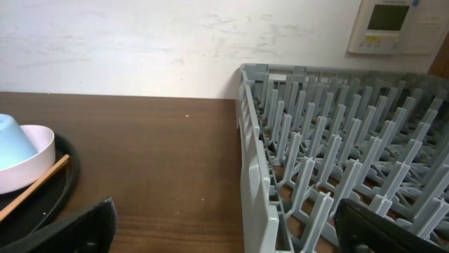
Depth aside, aligning with the black tray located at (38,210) needs a move of 9.2 in left and 5.7 in down.
The light blue cup is at a depth of 12.0 in.
Only counting the approach direction, the black tray is forward of the fingertip plane by 5.6 in.
